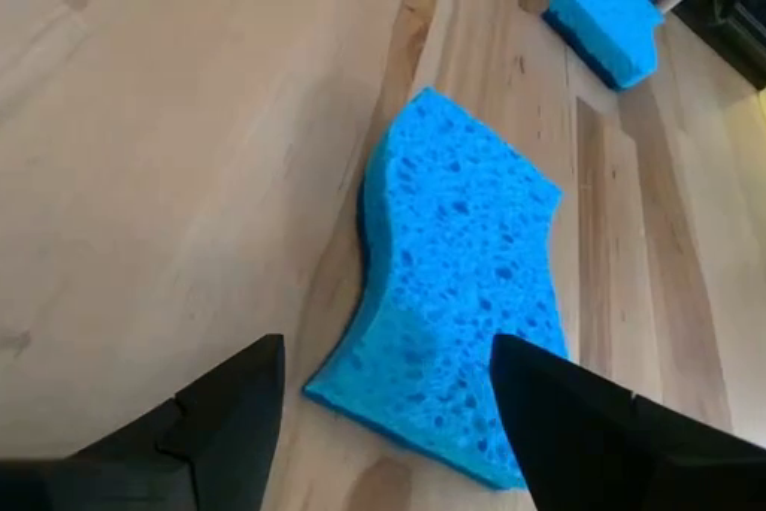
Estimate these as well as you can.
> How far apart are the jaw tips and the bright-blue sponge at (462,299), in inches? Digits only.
1.1
